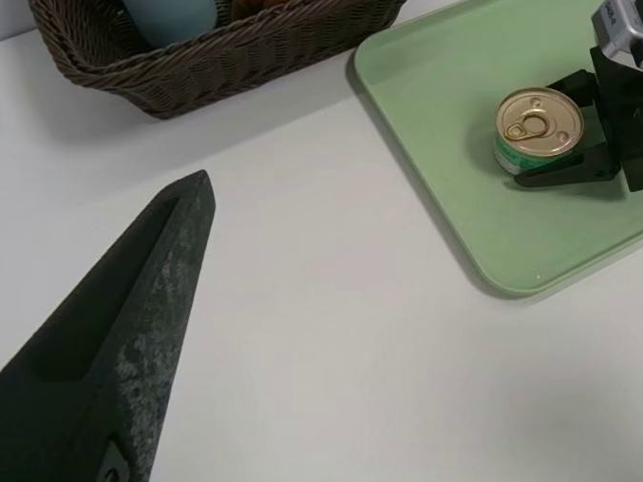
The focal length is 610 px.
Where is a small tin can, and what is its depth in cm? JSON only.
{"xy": [537, 110], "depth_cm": 46.6}
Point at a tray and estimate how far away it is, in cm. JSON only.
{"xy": [503, 42], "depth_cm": 54.4}
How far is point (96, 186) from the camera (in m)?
0.484
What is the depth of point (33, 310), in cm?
43.6
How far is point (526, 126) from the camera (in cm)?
46.1
